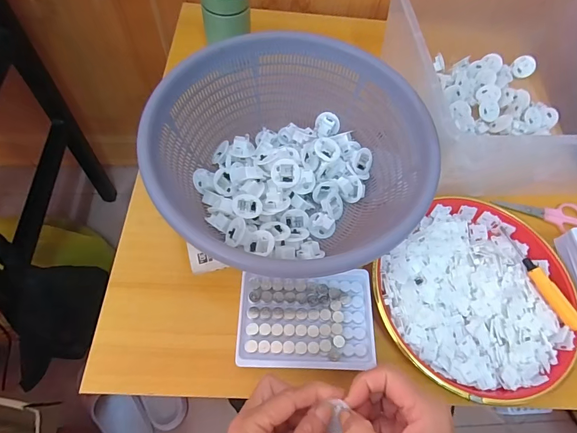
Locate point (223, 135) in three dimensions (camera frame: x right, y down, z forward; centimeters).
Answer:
(-8.3, -10.4, 46.8)

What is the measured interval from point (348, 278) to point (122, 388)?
241mm

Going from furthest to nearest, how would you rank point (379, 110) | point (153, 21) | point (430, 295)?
point (153, 21), point (379, 110), point (430, 295)

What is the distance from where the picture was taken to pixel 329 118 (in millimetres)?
476

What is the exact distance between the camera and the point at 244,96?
1.515 feet

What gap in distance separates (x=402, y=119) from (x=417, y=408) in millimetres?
293

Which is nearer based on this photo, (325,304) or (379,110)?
(325,304)

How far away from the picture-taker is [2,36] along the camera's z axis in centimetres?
54.0

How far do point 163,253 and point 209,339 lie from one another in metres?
0.11

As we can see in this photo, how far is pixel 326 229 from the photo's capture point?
16.53 inches

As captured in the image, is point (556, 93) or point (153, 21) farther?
point (153, 21)

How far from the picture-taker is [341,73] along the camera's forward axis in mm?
439

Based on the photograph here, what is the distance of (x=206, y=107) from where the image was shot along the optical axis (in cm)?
43.7

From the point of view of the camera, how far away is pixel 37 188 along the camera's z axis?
0.65 metres

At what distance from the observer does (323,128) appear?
0.48 m

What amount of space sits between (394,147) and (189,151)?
24.0cm

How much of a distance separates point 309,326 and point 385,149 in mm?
229

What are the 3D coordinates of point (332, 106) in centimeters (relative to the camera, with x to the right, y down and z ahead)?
(5.7, -14.3, 47.1)

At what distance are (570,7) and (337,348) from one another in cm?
58.7

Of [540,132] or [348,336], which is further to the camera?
[540,132]

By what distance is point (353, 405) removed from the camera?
0.27m

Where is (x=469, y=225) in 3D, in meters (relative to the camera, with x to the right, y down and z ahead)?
(0.222, 0.011, 0.446)

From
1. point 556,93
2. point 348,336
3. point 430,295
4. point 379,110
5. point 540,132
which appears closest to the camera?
point 348,336
